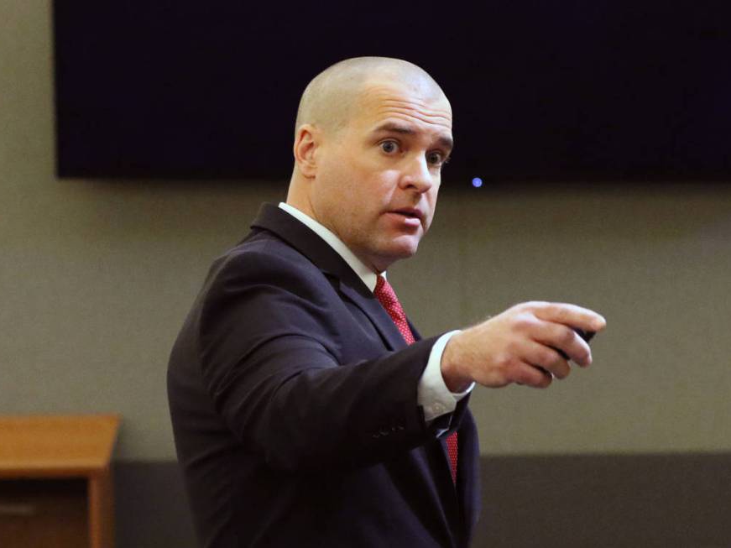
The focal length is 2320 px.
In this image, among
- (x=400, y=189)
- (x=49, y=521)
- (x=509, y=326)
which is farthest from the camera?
(x=49, y=521)

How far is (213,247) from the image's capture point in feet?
22.5

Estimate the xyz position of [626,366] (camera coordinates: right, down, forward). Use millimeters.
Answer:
(809, 286, 7194)

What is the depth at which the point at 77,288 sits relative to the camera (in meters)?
6.80

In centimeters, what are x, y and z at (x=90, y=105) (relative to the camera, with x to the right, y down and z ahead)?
(-78, -48, 654)

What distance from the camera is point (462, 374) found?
2190mm

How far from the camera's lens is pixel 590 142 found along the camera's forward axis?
684 cm

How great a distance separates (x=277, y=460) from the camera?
7.89ft

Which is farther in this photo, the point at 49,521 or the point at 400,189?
the point at 49,521

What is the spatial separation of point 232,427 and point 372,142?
0.77 metres

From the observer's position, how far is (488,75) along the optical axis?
6751 mm

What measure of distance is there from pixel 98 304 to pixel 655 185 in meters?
1.74

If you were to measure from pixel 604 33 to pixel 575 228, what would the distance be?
627mm

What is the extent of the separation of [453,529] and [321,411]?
0.72 m

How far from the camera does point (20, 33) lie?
6.68 m

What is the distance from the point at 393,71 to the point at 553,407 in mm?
3972

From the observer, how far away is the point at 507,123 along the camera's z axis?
22.3ft

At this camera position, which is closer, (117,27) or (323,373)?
(323,373)

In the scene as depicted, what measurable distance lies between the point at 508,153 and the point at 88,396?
56.3 inches

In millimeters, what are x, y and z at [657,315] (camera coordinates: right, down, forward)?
(906, 128, 7198)

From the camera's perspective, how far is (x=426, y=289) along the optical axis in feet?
23.0

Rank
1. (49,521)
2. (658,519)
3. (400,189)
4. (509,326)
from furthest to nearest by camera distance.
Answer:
(658,519) → (49,521) → (400,189) → (509,326)

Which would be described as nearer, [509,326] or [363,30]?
[509,326]
